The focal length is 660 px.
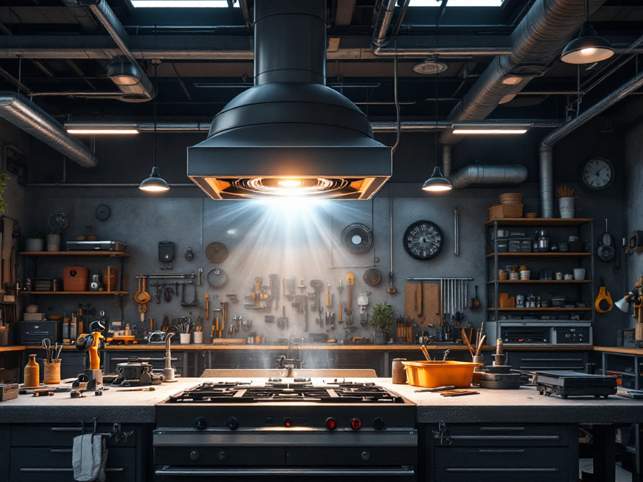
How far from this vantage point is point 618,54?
261 inches

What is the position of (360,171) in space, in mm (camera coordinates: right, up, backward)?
(193, 349, -3328)

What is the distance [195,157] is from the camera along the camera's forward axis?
3.27 m

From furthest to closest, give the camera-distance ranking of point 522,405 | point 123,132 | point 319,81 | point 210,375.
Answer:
point 123,132
point 210,375
point 319,81
point 522,405

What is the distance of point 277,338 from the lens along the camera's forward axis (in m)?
8.48

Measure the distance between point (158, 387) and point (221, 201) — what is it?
505 centimetres

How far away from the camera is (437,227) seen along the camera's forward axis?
873 centimetres

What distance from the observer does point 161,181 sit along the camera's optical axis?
21.3ft

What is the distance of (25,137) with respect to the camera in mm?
8508

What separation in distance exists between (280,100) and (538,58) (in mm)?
3003

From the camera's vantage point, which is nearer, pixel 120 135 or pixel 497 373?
pixel 497 373

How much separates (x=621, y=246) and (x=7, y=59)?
7691mm

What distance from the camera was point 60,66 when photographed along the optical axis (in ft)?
24.5

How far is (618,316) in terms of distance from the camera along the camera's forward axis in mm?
8581

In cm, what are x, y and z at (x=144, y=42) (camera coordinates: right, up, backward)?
(-158, 177, -582)

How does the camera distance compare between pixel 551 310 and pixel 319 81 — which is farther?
pixel 551 310

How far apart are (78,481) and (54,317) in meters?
5.64

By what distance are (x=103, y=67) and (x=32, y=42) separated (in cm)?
166

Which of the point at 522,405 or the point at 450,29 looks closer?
the point at 522,405

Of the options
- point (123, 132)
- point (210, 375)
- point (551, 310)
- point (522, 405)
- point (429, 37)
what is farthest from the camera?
point (551, 310)

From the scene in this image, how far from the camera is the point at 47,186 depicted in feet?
28.1

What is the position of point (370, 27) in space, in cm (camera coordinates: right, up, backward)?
(46, 200, -620)

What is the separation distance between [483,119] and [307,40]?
166 inches
